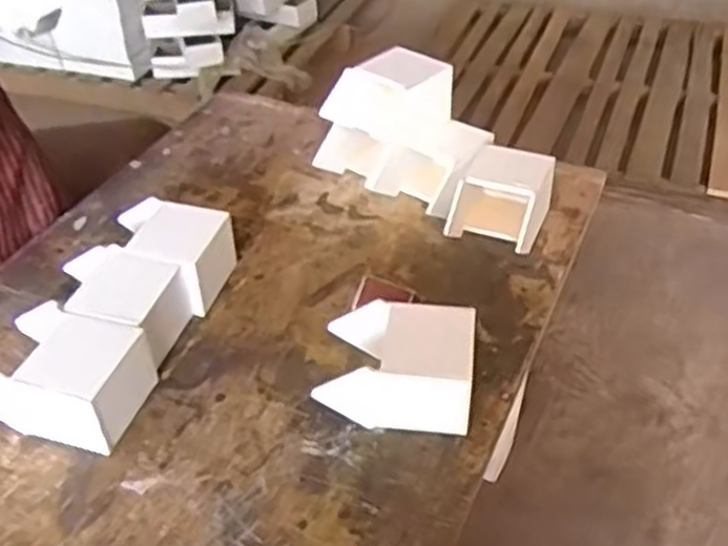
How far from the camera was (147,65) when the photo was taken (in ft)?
8.039

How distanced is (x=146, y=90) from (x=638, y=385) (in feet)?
5.697

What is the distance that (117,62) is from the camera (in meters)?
2.415

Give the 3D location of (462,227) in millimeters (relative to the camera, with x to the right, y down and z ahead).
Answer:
(135, -62, 1035)

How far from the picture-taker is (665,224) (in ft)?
6.398

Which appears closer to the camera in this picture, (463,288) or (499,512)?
(463,288)

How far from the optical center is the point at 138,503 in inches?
29.49

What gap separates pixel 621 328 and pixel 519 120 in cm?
77.6

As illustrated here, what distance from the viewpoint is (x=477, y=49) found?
8.419 feet

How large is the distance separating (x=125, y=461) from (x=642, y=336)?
4.154 ft

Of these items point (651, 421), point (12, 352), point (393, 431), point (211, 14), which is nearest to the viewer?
point (393, 431)

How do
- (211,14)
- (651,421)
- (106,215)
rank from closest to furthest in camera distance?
(106,215), (651,421), (211,14)

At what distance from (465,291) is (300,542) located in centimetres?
36.0

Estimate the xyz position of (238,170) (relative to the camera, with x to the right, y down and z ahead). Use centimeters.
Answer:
(-17.8, -15.2, 115.2)

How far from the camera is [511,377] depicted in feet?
2.732

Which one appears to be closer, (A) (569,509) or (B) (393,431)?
(B) (393,431)

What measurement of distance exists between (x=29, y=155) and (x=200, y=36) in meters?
1.463

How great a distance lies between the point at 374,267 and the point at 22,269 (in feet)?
1.468

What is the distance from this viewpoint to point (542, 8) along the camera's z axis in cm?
275.7

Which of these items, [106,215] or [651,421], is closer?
[106,215]

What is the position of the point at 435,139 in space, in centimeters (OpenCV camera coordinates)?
(9.8, -18.0, 103.2)

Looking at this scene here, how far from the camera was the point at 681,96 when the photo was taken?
230.1 cm

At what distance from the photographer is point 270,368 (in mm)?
866
